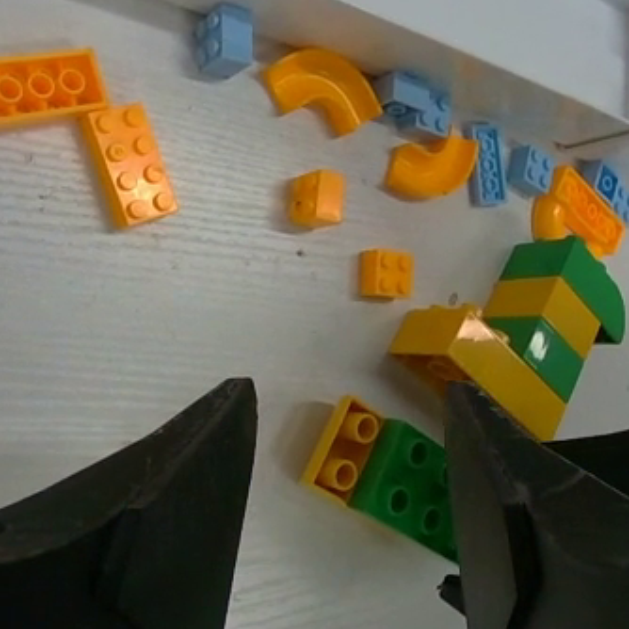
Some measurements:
Compare the white tray at (579,21) with the green lego at (545,351): which one is closer to the camera? the green lego
Before I go further, how long is the yellow lego at (117,134)? 0.032 metres
Tell me if the yellow lego at (117,134) would slide into a 0.04 metres opening without touching the sides. Yes or no? yes
